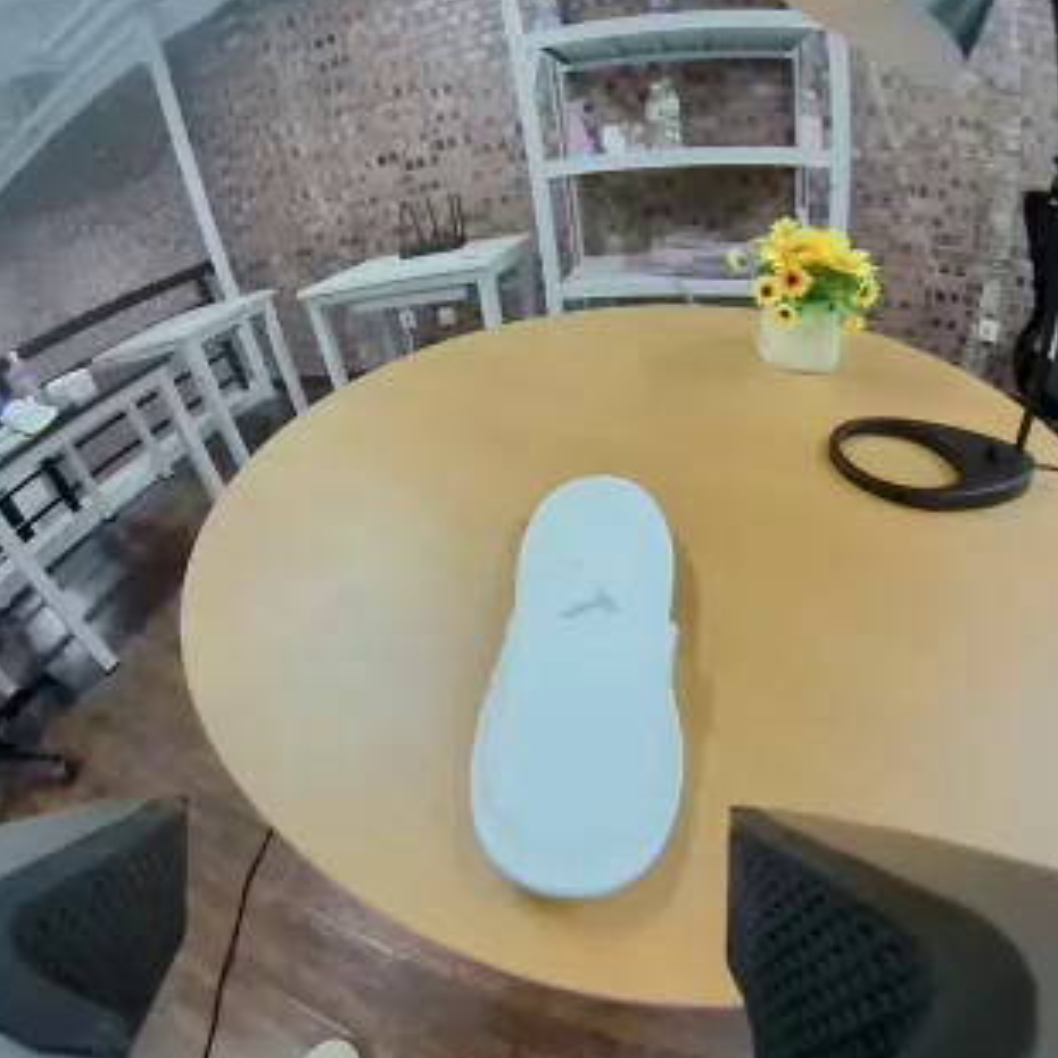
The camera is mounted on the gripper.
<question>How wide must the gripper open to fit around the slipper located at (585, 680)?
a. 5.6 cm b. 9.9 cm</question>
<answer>b.</answer>
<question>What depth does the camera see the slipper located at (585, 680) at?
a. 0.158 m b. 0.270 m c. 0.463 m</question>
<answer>b.</answer>
